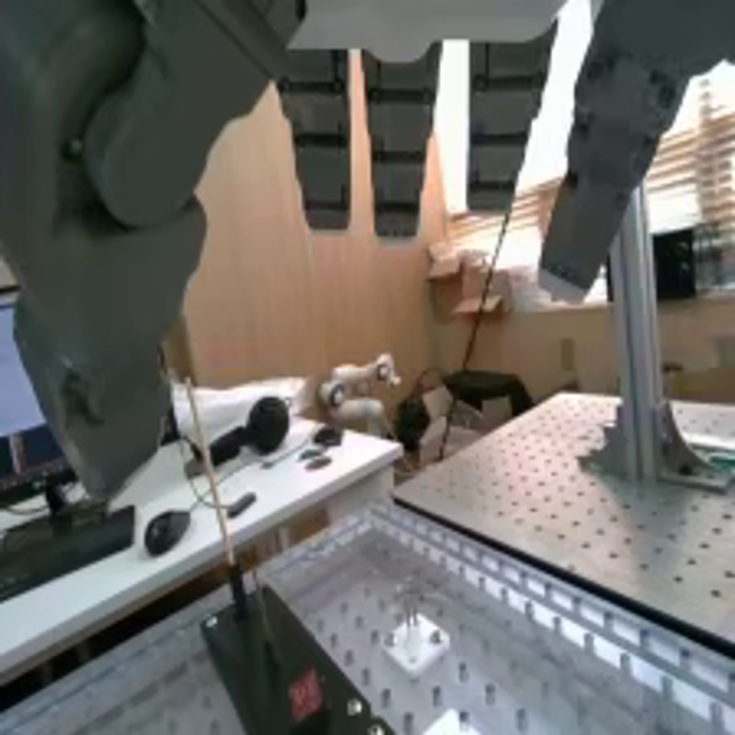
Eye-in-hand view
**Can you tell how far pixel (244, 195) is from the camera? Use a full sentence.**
Pixel (244, 195) is at a depth of 258.3 cm.

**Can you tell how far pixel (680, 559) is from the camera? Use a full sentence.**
Pixel (680, 559) is at a depth of 35.8 cm.

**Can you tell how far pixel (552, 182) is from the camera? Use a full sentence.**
Pixel (552, 182) is at a depth of 273.0 cm.

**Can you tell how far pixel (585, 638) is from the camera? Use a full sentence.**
Pixel (585, 638) is at a depth of 31.0 cm.

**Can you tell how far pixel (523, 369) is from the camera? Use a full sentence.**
Pixel (523, 369) is at a depth of 295.6 cm.

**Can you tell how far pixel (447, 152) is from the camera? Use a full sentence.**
Pixel (447, 152) is at a depth of 356.1 cm.

